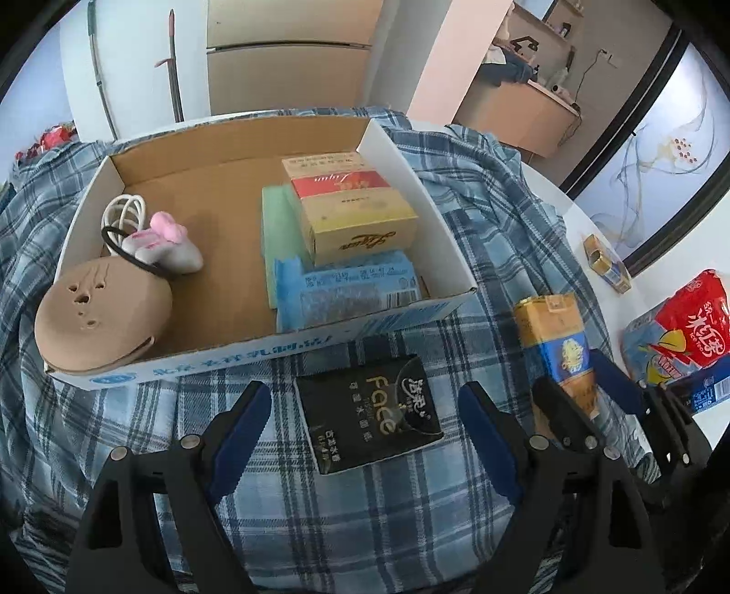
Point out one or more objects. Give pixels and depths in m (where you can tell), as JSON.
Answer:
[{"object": "blue packet", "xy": [347, 293], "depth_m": 0.134}, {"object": "green sponge", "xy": [276, 215], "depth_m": 0.173}, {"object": "plaid shirt", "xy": [342, 512], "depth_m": 0.115}, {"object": "cardboard box", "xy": [292, 350]}, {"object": "black tissue pack", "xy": [370, 416], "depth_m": 0.121}, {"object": "yellow carton", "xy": [356, 210], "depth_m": 0.133}]

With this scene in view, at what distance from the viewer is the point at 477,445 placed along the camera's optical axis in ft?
0.28

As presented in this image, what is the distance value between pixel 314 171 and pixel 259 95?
2.853ft

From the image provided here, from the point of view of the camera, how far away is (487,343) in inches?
7.11

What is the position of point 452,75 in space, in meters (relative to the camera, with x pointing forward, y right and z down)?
(0.800, 0.354, -0.942)

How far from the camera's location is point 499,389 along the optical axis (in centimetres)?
16.7

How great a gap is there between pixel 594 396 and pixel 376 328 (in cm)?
15.0

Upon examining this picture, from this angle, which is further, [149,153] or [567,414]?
[149,153]

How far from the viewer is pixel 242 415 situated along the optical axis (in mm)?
82

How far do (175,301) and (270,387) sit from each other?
0.255 ft

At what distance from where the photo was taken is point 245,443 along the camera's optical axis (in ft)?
0.26

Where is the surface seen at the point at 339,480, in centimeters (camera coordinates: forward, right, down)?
(12.3, -1.3, 8.7)

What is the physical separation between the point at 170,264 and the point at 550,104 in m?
1.66

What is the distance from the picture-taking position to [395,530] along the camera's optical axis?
11.5 centimetres

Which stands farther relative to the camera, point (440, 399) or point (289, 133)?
point (289, 133)

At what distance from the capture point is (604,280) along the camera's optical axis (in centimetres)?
27.7

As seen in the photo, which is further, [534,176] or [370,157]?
[534,176]

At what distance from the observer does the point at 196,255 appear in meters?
0.14
